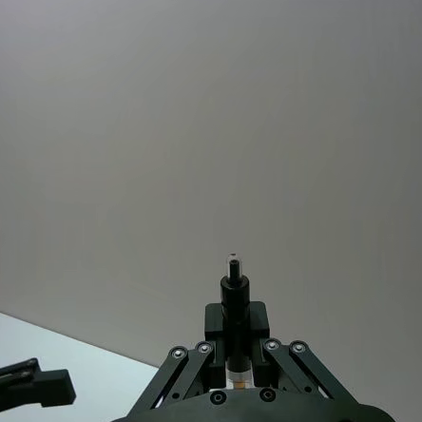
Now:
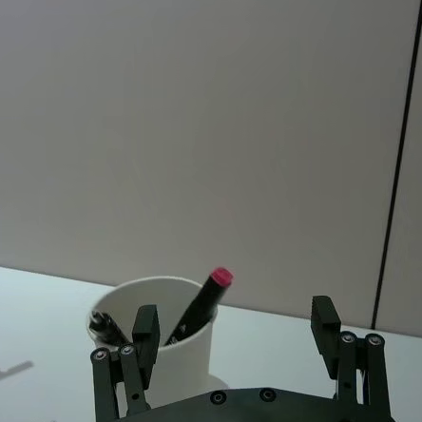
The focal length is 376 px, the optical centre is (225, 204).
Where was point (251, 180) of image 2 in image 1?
[368, 303]
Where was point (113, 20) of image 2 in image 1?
[223, 149]
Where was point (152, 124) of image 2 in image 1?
[262, 241]
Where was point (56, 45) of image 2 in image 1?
[174, 170]
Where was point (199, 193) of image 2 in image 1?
[311, 311]
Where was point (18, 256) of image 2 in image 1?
[143, 348]
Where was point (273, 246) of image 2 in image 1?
[398, 375]
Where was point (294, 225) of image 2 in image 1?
out of view
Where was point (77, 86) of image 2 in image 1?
[192, 206]
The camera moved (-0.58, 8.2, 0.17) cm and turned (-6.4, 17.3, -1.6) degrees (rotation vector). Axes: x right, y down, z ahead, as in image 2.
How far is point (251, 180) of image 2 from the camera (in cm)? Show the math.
Match in image 1: (368, 303)
Lens distortion: small
Corrected for the turn = (368, 303) rotated by (6.4, -17.3, 1.6) degrees = (244, 256)
Disparity in y = 256 - 180 = 76 px
Pixels from centre = 256 - 204 = 52 px
Depth = (focal length × move down - pixels from centre × move ahead) / disparity = (376 × 8.2 - 52 × 0.17) / 76 = (3083.2 - 8.84) / 76 = 3074.36 / 76 = 40.5 cm
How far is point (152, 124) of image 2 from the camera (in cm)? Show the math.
Match in image 1: (262, 241)
Lens distortion: small
Corrected for the turn = (262, 241) rotated by (6.4, -17.3, 1.6) degrees = (147, 198)
Disparity in y = 198 - 124 = 74 px
Pixels from centre = 198 - 204 = -6 px
Depth = (focal length × move down - pixels from centre × move ahead) / disparity = (376 × 8.2 - (-6) × 0.17) / 74 = (3083.2 - (-1.02)) / 74 = 3084.22 / 74 = 41.7 cm
